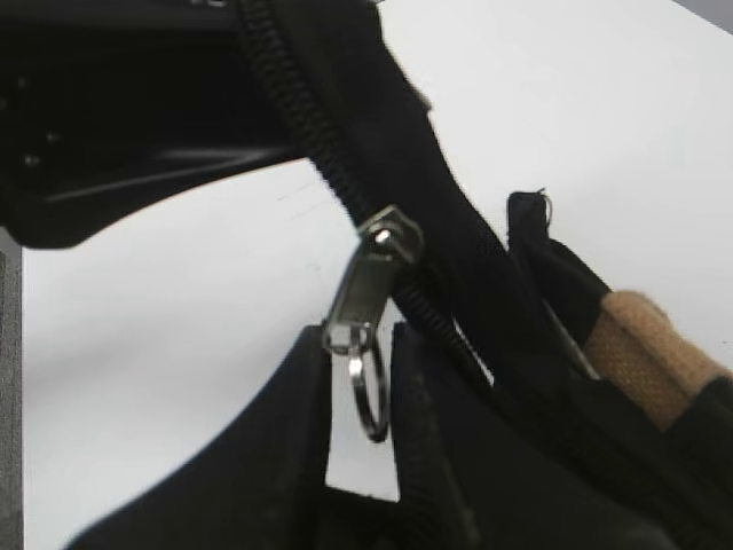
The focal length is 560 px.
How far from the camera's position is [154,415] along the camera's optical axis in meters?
0.342

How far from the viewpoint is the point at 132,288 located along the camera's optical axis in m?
0.405

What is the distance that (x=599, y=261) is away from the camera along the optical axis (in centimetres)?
32.4

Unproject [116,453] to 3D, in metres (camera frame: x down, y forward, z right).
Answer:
(0.117, 0.334, -0.149)

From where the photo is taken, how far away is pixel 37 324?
40.8 centimetres

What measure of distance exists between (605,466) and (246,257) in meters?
0.319

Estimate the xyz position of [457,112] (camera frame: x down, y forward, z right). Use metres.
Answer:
(-0.106, 0.421, 0.066)

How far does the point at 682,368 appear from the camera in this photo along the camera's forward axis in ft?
0.368

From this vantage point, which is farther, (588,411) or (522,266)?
(522,266)

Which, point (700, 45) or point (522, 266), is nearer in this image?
point (522, 266)

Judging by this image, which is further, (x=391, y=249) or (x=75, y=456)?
(x=75, y=456)

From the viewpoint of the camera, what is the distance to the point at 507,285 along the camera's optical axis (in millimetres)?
118

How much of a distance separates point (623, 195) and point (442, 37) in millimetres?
216

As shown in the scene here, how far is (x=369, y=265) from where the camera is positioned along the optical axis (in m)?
0.104

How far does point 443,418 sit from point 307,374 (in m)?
0.025

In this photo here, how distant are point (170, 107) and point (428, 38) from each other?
39.7cm

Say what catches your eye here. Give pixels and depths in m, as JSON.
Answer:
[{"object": "zipper", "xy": [372, 281], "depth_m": 0.105}]

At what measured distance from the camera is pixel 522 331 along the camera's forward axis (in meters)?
0.118
